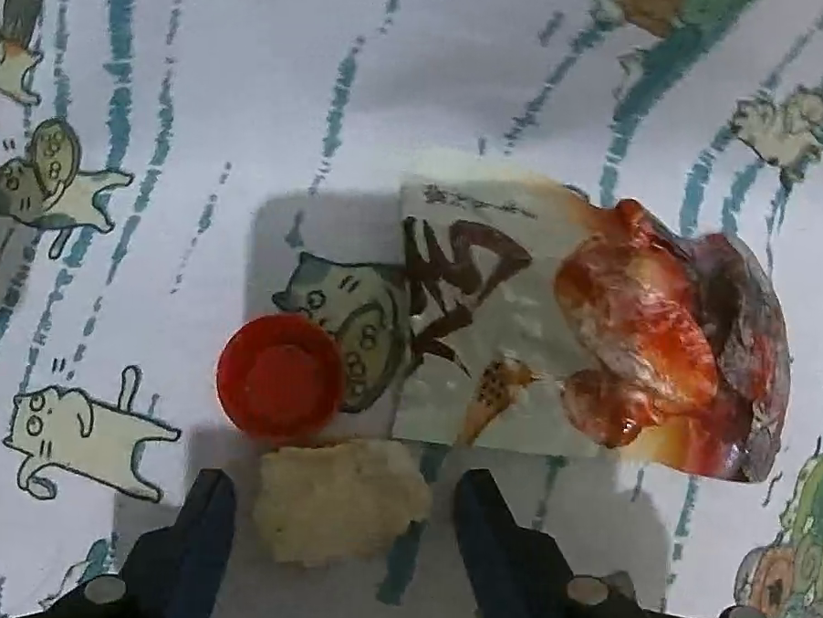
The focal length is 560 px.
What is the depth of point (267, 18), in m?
0.120
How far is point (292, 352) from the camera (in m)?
0.132
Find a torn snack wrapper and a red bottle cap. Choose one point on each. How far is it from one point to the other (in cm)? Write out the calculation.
Torn snack wrapper: at (600, 344), depth: about 11.6 cm
Red bottle cap: at (278, 371), depth: about 13.2 cm
Gap in the image plane: about 7.3 cm
Depth gap = 13.2 - 11.6 = 1.6 cm
Total distance = sqrt(gap in the image plane^2 + depth gap^2) = sqrt(7.3^2 + 1.6^2) = 7.5 cm
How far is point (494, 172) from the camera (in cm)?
13.0
